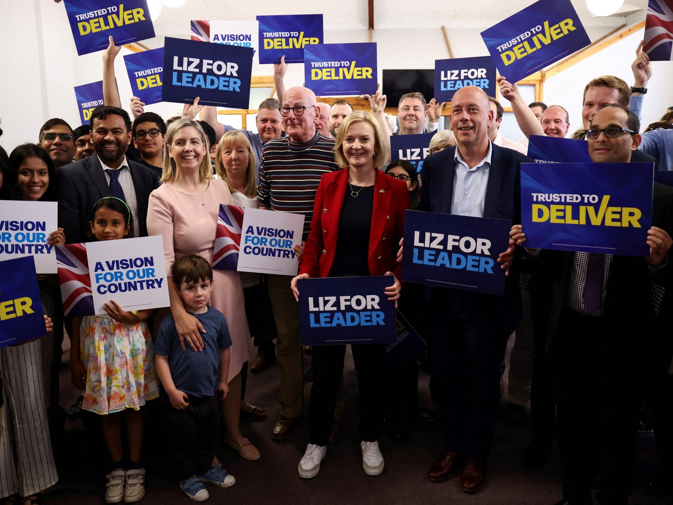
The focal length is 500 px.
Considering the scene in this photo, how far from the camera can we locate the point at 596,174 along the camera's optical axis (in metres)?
2.00

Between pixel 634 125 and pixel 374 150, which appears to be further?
pixel 374 150

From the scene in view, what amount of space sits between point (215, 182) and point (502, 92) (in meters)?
1.81

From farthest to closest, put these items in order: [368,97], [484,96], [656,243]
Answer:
[368,97] > [484,96] > [656,243]

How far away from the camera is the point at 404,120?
4.50m

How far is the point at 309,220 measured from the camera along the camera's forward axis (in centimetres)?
294

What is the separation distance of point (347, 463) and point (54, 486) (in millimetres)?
1510

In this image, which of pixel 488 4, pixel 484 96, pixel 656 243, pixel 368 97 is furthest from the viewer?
pixel 488 4

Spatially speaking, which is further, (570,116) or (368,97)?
(570,116)

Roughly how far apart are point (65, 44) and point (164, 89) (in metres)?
6.33

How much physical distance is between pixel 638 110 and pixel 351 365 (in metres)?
2.78

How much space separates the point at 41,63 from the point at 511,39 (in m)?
6.87

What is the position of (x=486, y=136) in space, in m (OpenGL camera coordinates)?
(0.73, 0.57, -2.43)

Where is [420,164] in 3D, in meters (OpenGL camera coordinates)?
(0.65, 0.68, -3.85)

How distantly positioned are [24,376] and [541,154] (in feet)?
9.47

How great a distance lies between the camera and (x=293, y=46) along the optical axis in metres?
4.51

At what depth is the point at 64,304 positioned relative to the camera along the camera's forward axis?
2328 mm

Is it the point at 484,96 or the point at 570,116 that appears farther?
the point at 570,116

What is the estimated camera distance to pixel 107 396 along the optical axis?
2392 millimetres

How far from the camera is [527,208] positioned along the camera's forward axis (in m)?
2.14

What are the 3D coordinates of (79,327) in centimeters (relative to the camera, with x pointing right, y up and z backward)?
(-124, -36, -244)

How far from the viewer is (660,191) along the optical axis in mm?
2007

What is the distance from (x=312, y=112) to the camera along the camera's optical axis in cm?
287
